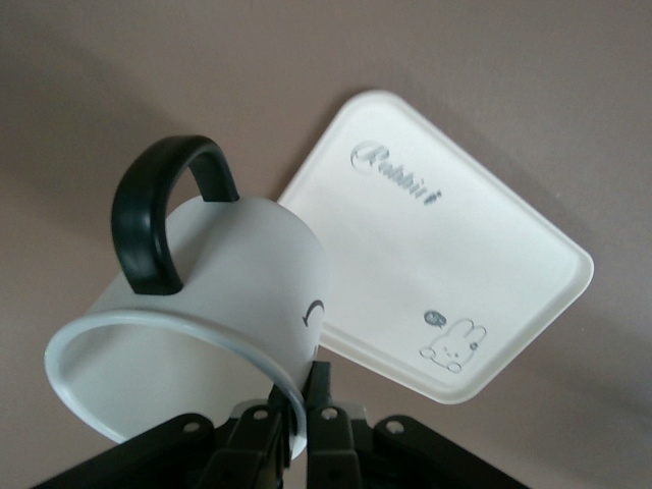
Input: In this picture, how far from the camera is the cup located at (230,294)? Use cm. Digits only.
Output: 14.0
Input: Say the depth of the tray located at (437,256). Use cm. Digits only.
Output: 37.0
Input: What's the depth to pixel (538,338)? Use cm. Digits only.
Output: 42.7
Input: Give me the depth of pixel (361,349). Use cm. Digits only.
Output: 40.8
